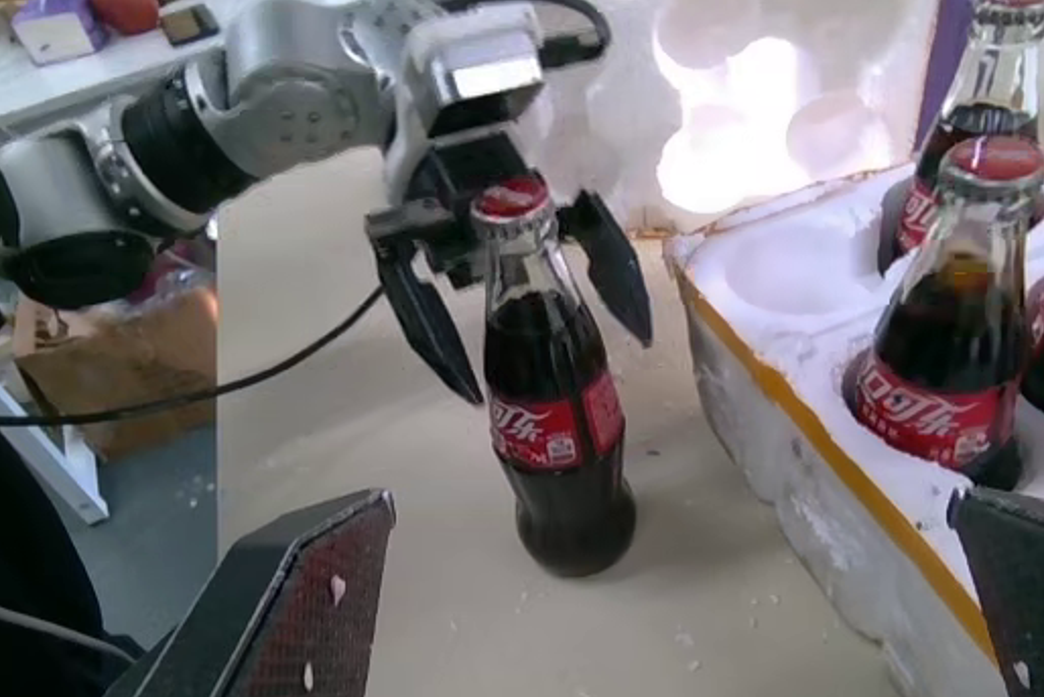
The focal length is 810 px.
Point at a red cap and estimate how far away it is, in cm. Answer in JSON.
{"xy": [516, 198], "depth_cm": 26.8}
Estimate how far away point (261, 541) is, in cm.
7.7
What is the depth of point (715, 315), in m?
0.337
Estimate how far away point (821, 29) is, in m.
0.439
